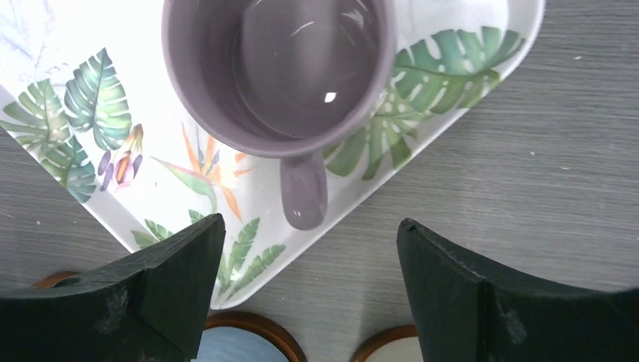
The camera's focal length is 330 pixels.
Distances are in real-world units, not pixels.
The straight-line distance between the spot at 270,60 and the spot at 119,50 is 0.107 m.
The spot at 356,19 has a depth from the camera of 0.193 m.
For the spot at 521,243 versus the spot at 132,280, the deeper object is the spot at 521,243.
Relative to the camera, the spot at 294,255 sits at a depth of 0.222 m.
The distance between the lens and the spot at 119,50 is 0.220 m.
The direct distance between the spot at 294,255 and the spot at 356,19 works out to 0.154 m.
